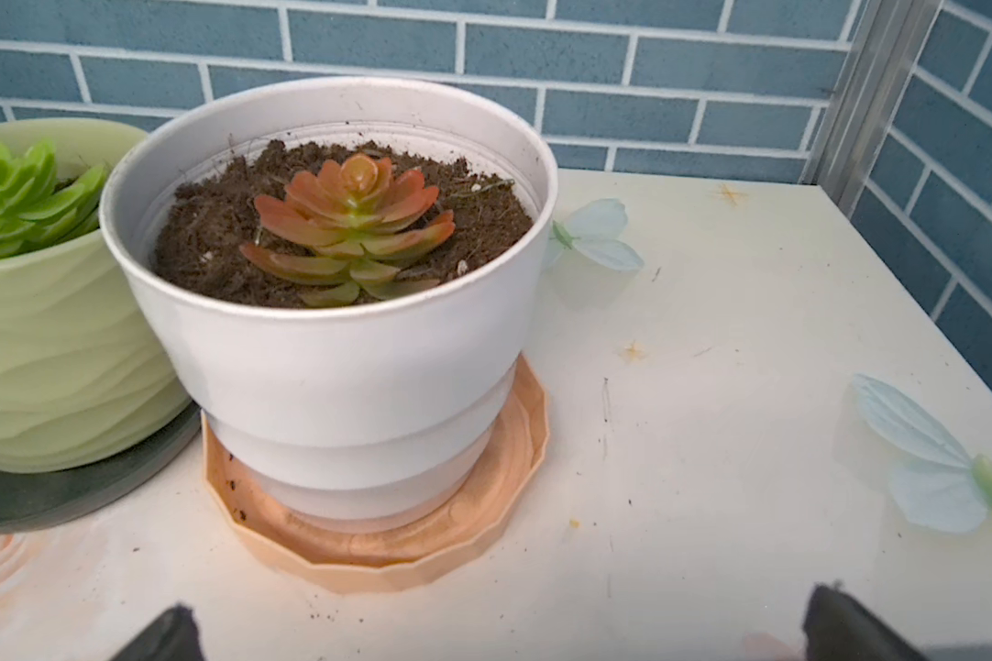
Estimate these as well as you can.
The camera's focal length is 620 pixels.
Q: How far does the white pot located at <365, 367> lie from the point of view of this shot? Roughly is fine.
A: approx. 15 centimetres
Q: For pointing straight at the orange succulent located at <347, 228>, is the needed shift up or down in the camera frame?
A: up
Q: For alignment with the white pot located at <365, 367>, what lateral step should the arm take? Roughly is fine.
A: left 3 centimetres
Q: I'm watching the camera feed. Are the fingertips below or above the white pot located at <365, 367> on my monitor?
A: below
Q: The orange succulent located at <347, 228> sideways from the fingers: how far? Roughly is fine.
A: left 5 centimetres
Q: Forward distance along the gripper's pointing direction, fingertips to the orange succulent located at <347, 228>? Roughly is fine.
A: approx. 11 centimetres
